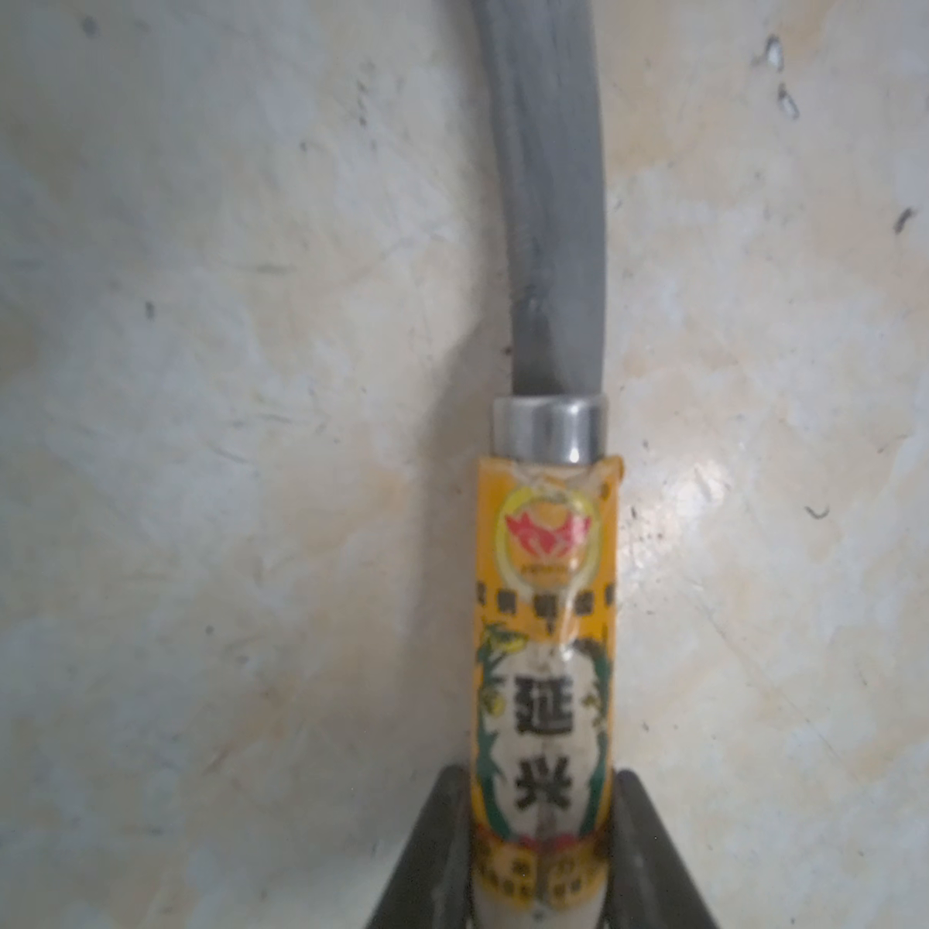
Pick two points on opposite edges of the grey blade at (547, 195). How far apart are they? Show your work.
Real span ≈ 1.5 cm
Edges: (503, 200), (603, 190)
Span in pixels = √((603 - 503)² + (200 - 190)²) = 100 px
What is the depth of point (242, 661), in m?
0.081
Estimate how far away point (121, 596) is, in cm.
7.5
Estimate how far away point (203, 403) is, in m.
0.073
